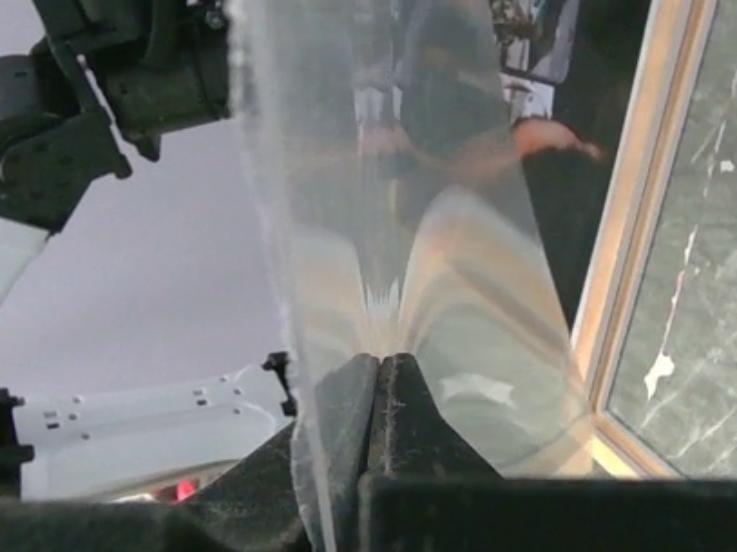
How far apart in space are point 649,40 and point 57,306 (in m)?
0.664

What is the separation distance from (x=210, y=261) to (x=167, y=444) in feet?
1.152

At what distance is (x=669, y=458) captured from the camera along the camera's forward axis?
463 millimetres

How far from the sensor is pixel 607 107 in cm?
46.0

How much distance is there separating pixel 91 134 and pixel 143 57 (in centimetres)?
4.7

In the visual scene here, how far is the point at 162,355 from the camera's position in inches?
36.84

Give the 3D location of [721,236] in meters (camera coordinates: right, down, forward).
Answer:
(0.187, -0.021, 0.405)

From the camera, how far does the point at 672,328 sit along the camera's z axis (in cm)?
44.6

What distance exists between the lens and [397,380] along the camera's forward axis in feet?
0.399

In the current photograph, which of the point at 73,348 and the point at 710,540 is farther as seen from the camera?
the point at 73,348

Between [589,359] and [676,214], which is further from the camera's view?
[589,359]

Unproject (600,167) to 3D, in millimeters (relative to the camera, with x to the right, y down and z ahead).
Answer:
(143, -67, 474)

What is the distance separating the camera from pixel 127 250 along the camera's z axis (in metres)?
0.855

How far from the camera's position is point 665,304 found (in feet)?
1.467

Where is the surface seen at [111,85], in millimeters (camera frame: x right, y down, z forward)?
(-129, -96, 403)

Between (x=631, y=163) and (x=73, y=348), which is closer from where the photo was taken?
(x=631, y=163)

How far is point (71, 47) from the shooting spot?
0.384 metres

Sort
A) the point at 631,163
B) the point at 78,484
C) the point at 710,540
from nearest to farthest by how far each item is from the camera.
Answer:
the point at 710,540, the point at 631,163, the point at 78,484

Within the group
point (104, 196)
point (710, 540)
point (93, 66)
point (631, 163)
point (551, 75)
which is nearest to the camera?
point (710, 540)

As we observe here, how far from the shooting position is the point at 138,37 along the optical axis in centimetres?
39.1

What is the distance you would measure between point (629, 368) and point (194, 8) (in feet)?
1.075

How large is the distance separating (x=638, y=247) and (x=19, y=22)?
1.872 ft
